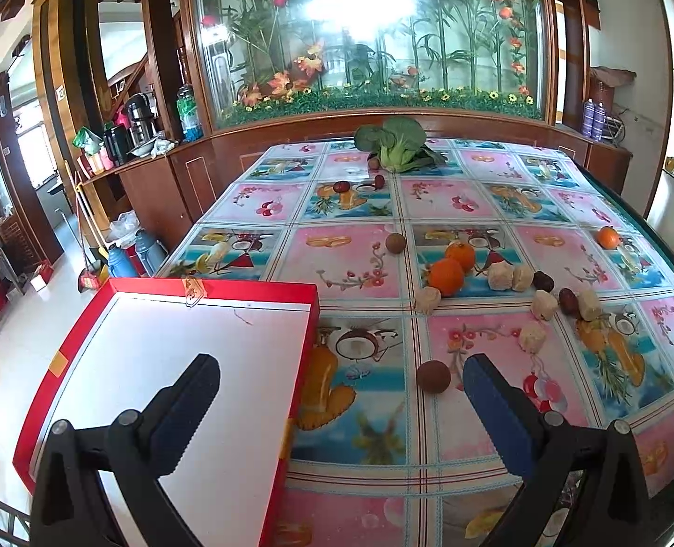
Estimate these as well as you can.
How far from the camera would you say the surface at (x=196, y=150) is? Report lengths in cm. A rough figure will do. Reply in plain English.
From the viewpoint of this photo, the surface at (x=196, y=150) is 126 cm away.
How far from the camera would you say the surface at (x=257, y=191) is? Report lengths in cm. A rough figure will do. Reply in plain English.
From the viewpoint of this photo, the surface at (x=257, y=191) is 47 cm away.
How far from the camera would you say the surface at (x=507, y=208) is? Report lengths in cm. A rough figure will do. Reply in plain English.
From the viewpoint of this photo, the surface at (x=507, y=208) is 37 cm away.
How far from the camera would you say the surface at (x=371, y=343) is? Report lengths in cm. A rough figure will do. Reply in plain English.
From the viewpoint of this photo, the surface at (x=371, y=343) is 22 cm away.
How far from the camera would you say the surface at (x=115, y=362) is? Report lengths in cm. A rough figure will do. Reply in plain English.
From the viewpoint of this photo, the surface at (x=115, y=362) is 21 cm away.
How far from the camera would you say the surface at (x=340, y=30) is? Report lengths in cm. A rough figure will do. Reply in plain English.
From the viewpoint of this photo, the surface at (x=340, y=30) is 97 cm away.
